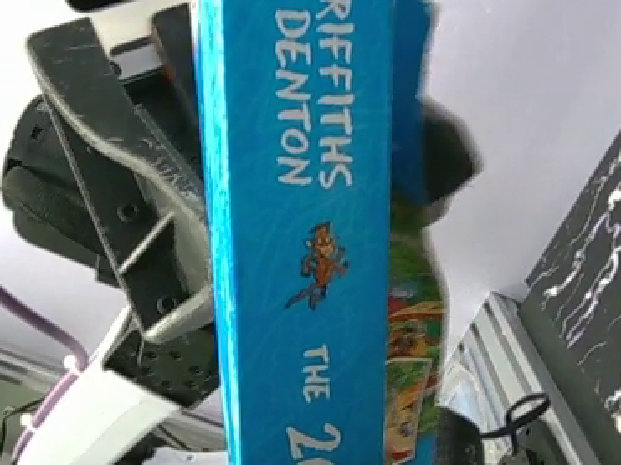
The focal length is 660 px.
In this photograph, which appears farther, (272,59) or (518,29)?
(518,29)

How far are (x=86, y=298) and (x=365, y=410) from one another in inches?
29.07

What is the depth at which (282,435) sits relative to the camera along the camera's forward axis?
3.29 inches

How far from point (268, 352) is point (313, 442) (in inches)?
0.56

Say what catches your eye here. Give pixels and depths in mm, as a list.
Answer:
- blue book (295,298): 80 mm

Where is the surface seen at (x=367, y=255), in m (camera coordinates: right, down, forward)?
(0.007, 0.003, 0.081)

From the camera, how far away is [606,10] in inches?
23.81

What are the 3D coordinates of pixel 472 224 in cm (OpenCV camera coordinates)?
(17.7, -0.8, 71.6)

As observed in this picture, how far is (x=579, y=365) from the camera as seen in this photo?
0.526 meters

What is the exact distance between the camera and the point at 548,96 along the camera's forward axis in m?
0.646

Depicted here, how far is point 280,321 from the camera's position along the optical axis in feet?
0.265

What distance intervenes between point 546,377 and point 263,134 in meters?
0.542

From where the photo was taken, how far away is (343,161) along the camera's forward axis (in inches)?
3.06

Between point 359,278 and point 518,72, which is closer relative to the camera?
point 359,278

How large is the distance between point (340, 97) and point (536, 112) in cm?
62.8

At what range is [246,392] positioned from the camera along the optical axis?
3.22 inches

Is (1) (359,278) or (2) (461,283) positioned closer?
(1) (359,278)

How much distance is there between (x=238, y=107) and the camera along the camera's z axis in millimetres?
74
